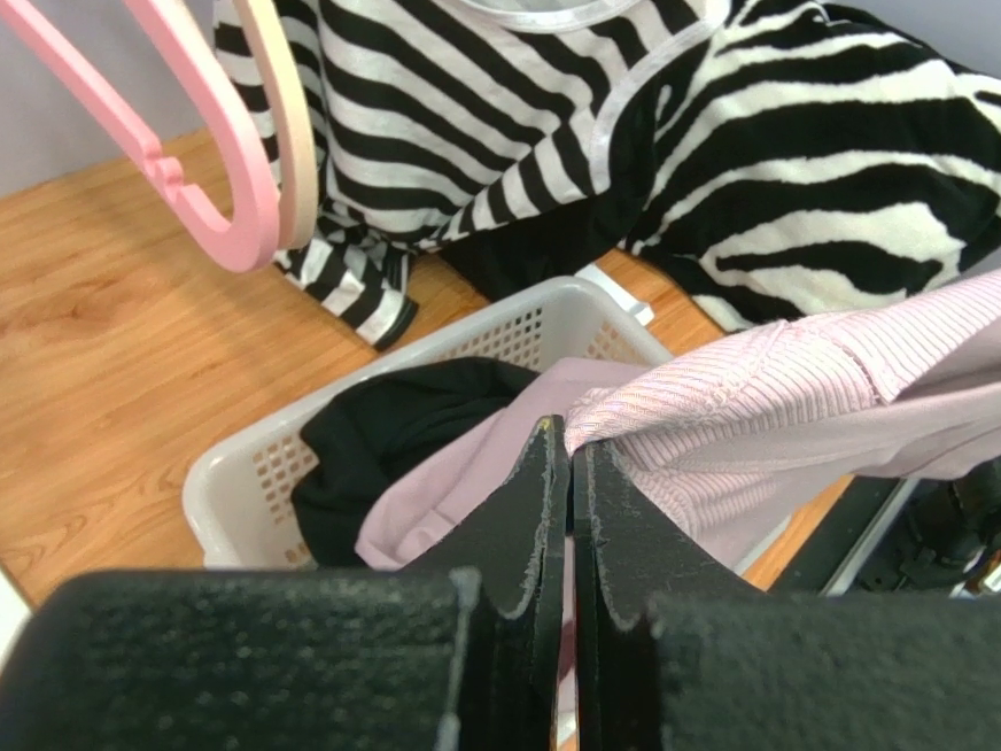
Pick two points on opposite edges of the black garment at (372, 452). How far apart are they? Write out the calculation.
Real size ≈ 16.3 cm
Endpoints: (300, 531), (459, 359)
Apparent size = √((459 - 300)² + (531 - 359)²) = 234 px
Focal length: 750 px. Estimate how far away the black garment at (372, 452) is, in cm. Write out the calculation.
Depth = focal length · real size / apparent size = 750 · 16.3 / 234 = 52.2 cm
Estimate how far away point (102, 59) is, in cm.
63.9
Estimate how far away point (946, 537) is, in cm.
63.8
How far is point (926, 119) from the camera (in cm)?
68.8
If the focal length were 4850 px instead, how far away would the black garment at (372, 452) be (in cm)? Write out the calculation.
Depth = focal length · real size / apparent size = 4850 · 16.3 / 234 = 337.8 cm
